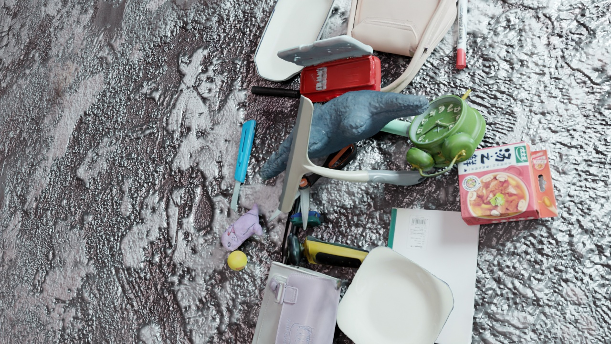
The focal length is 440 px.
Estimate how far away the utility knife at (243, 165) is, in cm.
98.0
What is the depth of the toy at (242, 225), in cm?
91.3
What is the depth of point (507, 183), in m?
0.65
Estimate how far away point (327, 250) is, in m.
0.76
